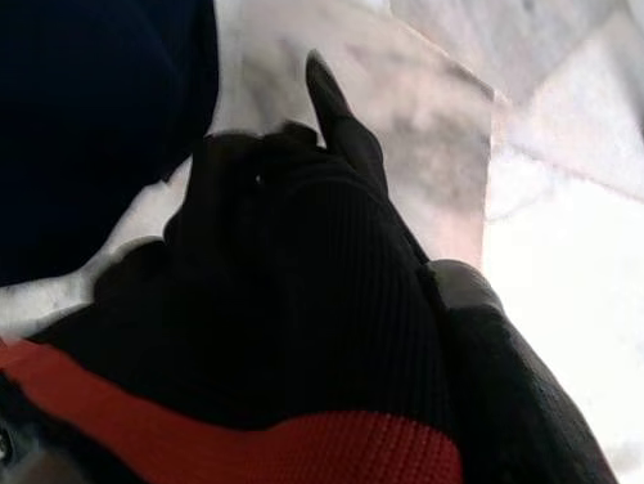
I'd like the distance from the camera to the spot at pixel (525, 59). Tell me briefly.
The distance from the camera to the spot at pixel (525, 59) is 64.7 cm.

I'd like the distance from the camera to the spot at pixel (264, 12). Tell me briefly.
The distance from the camera to the spot at pixel (264, 12) is 62.5 cm.

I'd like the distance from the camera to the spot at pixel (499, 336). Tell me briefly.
The distance from the camera to the spot at pixel (499, 336) is 6.4 cm.

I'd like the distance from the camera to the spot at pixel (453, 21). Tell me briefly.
The distance from the camera to the spot at pixel (453, 21) is 64.0 cm.

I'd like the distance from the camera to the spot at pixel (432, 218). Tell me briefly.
The distance from the camera to the spot at pixel (432, 218) is 63.9 cm.

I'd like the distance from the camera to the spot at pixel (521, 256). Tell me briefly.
The distance from the camera to the spot at pixel (521, 256) is 64.7 cm.

